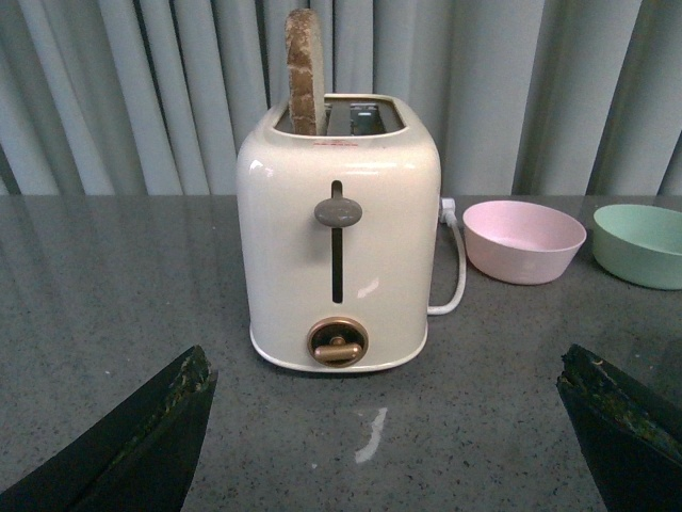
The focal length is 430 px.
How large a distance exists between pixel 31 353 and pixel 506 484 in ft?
1.157

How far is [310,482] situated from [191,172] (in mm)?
489

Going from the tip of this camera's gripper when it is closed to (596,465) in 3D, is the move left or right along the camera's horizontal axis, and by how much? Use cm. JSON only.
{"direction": "right", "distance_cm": 4.4}

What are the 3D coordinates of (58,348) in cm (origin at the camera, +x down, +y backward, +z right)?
(6.8, -33.6, -22.5)

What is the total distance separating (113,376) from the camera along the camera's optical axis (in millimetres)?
308

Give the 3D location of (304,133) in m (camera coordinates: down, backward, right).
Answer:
(-0.090, -0.298, -0.026)

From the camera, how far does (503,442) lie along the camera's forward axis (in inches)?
10.16

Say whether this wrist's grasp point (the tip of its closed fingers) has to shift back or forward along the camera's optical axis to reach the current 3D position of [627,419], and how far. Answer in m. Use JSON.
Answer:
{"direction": "back", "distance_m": 0.024}

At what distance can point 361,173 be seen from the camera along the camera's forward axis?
22.8 centimetres

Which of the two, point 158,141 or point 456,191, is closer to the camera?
point 158,141

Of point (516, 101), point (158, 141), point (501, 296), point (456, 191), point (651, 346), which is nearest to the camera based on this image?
point (651, 346)

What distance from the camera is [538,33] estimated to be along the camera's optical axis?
1.674 ft

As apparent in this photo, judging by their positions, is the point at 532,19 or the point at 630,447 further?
the point at 532,19

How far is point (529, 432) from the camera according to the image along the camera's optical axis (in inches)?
10.40

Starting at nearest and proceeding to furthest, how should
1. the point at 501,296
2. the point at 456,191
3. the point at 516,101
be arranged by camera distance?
the point at 501,296 → the point at 516,101 → the point at 456,191

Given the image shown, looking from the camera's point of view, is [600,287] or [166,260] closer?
[600,287]

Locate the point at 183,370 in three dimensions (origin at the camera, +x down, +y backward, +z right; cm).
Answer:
(2.2, -8.5, -3.2)

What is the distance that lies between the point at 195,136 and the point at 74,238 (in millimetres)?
203

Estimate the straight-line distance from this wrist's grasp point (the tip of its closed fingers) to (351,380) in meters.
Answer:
0.212

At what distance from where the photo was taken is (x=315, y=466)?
24.6 centimetres

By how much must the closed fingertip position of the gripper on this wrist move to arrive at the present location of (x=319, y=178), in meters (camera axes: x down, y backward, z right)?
(-0.066, -0.126, -0.020)

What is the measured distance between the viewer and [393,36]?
0.505 metres

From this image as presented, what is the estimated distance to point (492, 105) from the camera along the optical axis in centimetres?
54.7

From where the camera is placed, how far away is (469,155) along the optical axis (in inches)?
23.31

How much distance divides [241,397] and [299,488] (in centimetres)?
7.9

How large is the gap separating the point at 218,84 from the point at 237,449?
0.453m

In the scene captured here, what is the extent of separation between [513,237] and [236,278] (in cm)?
31.1
